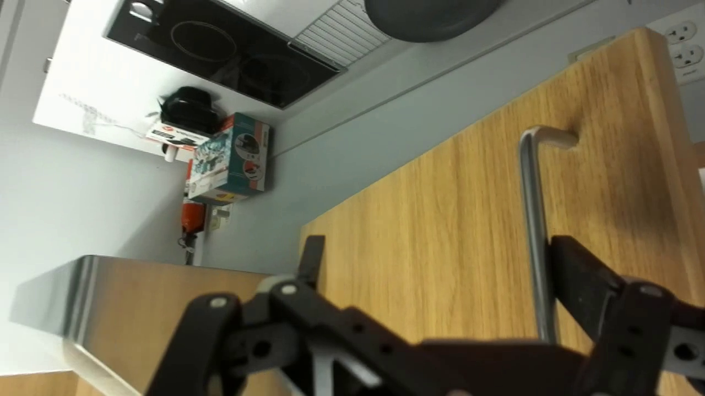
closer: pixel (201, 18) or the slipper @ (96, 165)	No slipper in view
